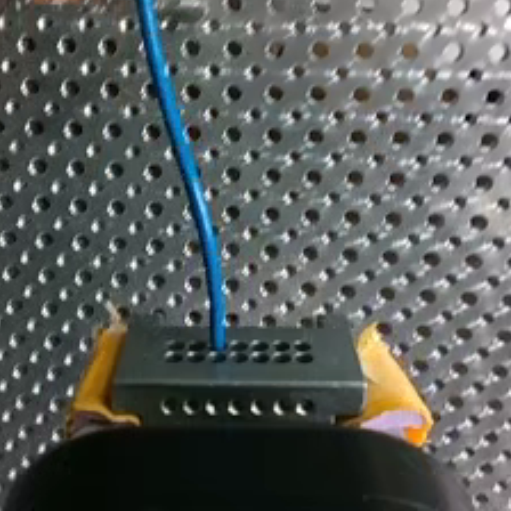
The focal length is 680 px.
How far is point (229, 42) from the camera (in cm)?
32.2
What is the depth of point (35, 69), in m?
0.34
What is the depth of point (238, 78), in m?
0.33
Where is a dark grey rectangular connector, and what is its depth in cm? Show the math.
Pixel: (284, 377)
Edges: (117, 371), (361, 371)
Apparent span = 361 - 117 = 244 px
Real span ≈ 4.3 cm
Depth = focal length × real span / apparent span = 680 × 4.3 / 244 = 12.0 cm
